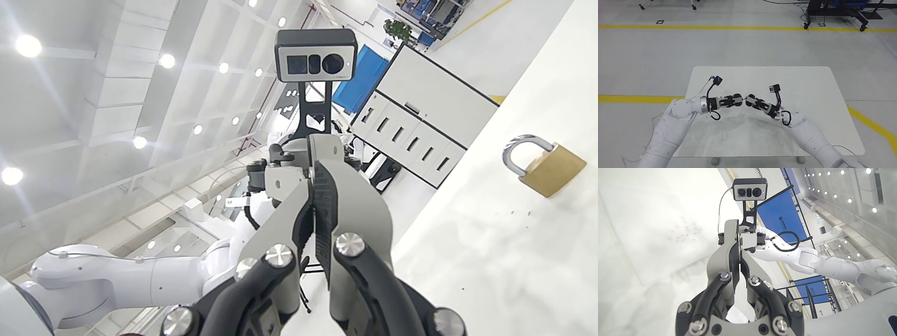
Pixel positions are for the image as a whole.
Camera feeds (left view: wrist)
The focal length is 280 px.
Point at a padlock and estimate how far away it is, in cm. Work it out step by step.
Pixel: (548, 166)
Edge pixels: (525, 185), (554, 143)
Size in the image = √((554 - 525)² + (185 - 143)²) = 51 px
Real size ≈ 4.5 cm
Distance = focal length × real size / size in the image = 280 × 4.5 / 51 = 24.7 cm
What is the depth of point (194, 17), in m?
4.27
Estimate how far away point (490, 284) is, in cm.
27.7
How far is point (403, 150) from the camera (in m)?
2.06
